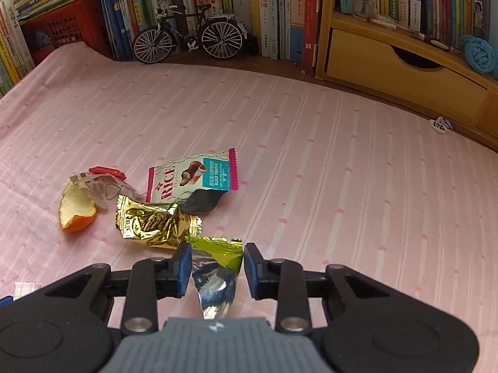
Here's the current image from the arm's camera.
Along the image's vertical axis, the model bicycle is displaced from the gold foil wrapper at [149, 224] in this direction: up.
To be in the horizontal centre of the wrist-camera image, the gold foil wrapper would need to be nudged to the right.
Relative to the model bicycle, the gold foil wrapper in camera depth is closer.
